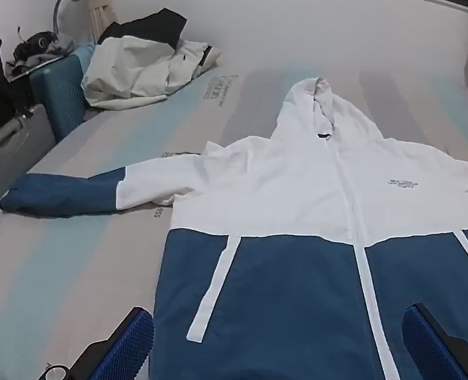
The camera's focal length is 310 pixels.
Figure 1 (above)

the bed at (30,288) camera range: 40 centimetres
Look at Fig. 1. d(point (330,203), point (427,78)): 108 centimetres
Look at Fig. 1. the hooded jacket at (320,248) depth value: 41 centimetres
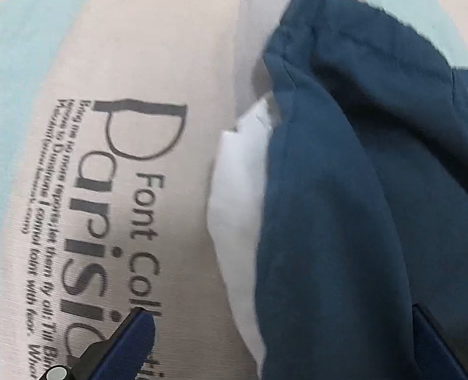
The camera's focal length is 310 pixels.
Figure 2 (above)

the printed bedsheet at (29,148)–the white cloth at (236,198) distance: 15 centimetres
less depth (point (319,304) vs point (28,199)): point (319,304)
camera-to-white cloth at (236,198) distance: 16 centimetres
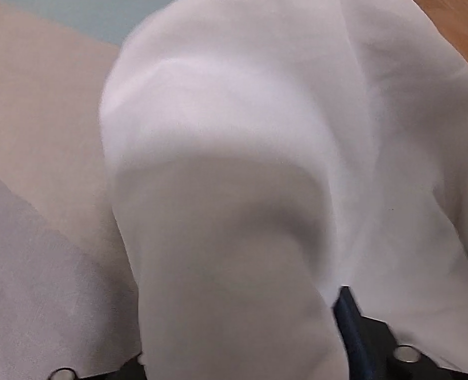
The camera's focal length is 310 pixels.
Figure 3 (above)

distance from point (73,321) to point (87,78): 20 centimetres
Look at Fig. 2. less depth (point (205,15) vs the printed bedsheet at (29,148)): the printed bedsheet at (29,148)
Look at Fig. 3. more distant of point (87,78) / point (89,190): point (87,78)
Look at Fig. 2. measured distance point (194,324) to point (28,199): 13 centimetres
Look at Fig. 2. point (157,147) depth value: 18 centimetres
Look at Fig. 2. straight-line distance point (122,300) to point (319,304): 10 centimetres
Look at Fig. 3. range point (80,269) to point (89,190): 5 centimetres
